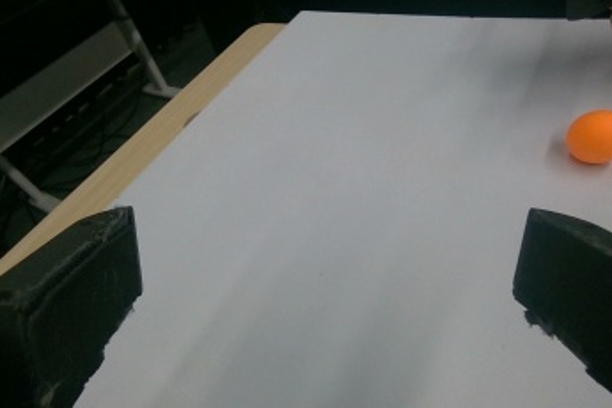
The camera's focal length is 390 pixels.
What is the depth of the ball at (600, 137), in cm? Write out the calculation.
Physical size ≈ 3.9 cm
Edges: (600, 110), (600, 164)
Apparent size = 164 - 110 = 54 px
Depth = focal length · physical size / apparent size = 390 · 3.9 / 54 = 28.2 cm
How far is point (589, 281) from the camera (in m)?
0.071
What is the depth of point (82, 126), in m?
1.860
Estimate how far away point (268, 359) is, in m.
0.256
